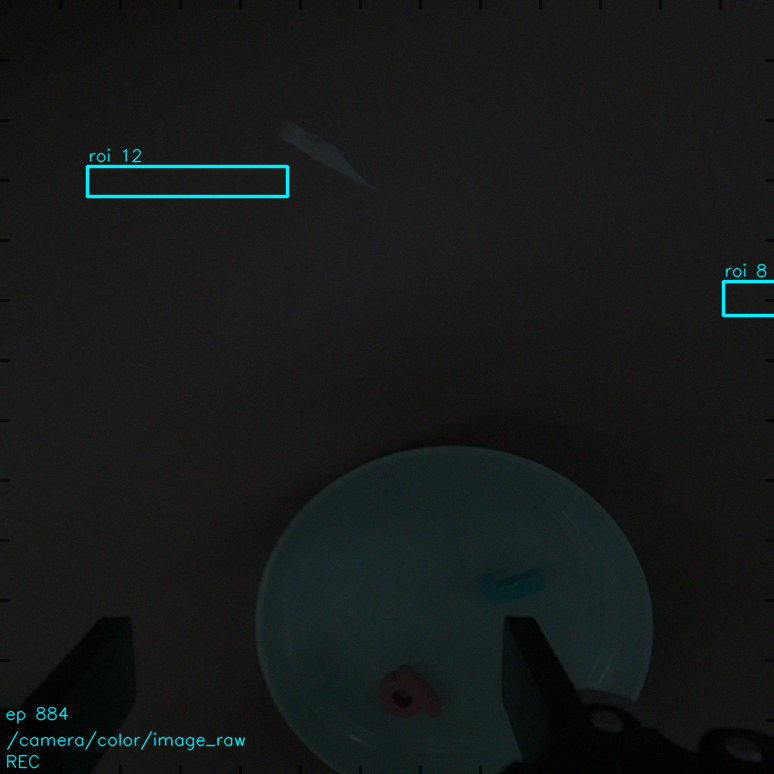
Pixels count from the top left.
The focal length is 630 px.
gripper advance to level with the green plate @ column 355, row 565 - 16 cm
